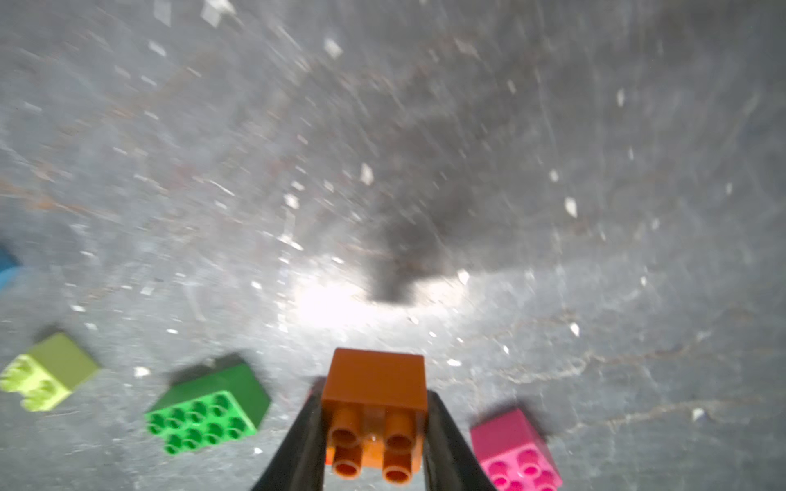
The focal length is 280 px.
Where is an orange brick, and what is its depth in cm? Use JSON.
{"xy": [375, 403], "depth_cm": 8.2}
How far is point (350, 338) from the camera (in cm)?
14.9
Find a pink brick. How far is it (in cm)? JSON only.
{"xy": [511, 451], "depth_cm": 13.9}
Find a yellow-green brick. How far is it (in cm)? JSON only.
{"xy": [53, 372], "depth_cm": 16.1}
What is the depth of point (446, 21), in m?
0.10
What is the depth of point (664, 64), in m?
0.10
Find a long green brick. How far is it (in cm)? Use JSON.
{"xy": [211, 410], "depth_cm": 14.9}
